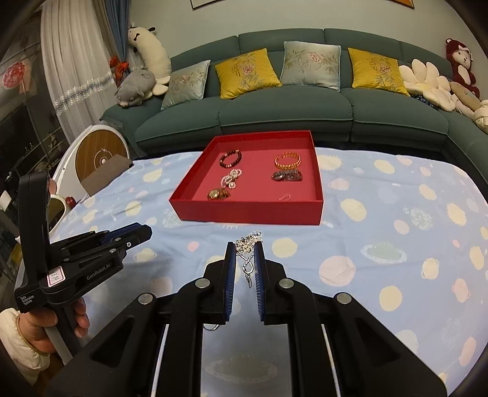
Operator: Looking at this photo, what's the depth of the red tray at (244, 213)? Use mm.
Robot: around 273 millimeters
Operator: how far is the surface at (187, 189) from the red tray at (244, 213) in real life
Use mm.
Robot: around 137 millimeters
Operator: How far away from the viewer does the surface at (319, 203) sit? Use mm.
Robot: around 229 millimeters
Operator: Report the depth value at the surface at (156, 102). Use mm.
Robot: around 1306 millimeters
Operator: How far apart, point to point, are the surface at (156, 102) and the surface at (124, 222)? Use mm.
Robot: around 1368 millimeters
Operator: Which one's further back, the surface at (183, 107) or the surface at (124, 222)?
Robot: the surface at (183, 107)
Operator: Estimate the true distance between the surface at (183, 107) and the surface at (319, 203). Use mm.
Robot: around 1203 millimeters
Operator: What's farther from the viewpoint: the surface at (187, 189) or the surface at (123, 193)?
Robot: the surface at (123, 193)
